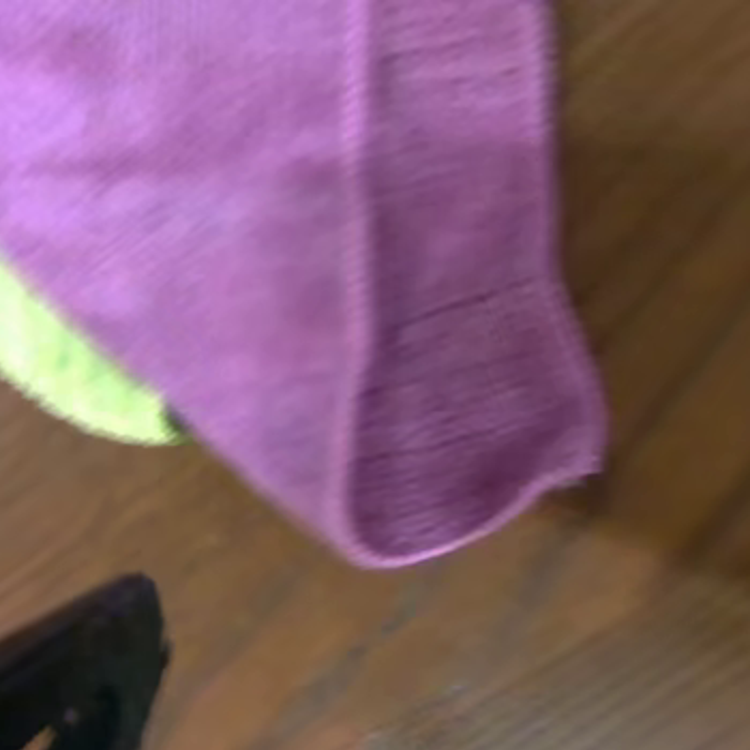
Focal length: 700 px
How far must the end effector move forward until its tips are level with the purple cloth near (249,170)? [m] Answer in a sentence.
Looking down the gripper's axis, the fingertips are behind the purple cloth near (249,170) by 0.083 m.
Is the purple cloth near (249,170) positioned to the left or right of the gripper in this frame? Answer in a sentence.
Horizontally, the purple cloth near (249,170) is offset from the gripper to the left.
